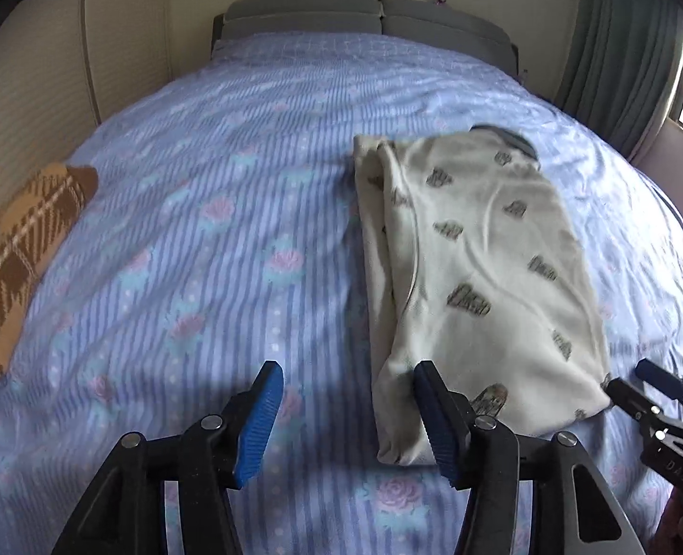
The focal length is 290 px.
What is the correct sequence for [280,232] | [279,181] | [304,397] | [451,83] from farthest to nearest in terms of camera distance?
[451,83]
[279,181]
[280,232]
[304,397]

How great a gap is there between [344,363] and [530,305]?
4.32 inches

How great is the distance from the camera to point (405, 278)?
15.3 centimetres

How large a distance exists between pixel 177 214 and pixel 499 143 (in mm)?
277

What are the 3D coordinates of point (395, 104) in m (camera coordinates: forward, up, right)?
(0.369, 0.256, 0.077)

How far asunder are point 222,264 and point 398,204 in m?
0.117

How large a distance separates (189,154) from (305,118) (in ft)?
0.467

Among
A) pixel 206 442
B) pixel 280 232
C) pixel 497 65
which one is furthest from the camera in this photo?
pixel 497 65

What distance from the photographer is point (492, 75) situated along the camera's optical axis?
99.6 centimetres

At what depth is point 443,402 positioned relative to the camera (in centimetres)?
8.2

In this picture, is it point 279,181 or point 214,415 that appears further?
point 279,181

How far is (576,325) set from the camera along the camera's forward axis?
0.454 ft

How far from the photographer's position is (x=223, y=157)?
238 millimetres

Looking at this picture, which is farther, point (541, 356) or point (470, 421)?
point (541, 356)

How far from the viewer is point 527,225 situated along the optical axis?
182mm

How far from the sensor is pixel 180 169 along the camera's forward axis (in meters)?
0.235

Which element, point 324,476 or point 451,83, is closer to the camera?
point 324,476

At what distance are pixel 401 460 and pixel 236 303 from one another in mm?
113

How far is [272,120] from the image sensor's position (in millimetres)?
313

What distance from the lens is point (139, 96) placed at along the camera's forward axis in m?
1.128

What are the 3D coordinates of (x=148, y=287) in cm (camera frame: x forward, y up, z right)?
(15.1, -0.5, -11.9)

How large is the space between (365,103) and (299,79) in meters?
0.200

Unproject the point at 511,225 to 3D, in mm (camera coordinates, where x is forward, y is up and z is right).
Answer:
(183, 39, 122)
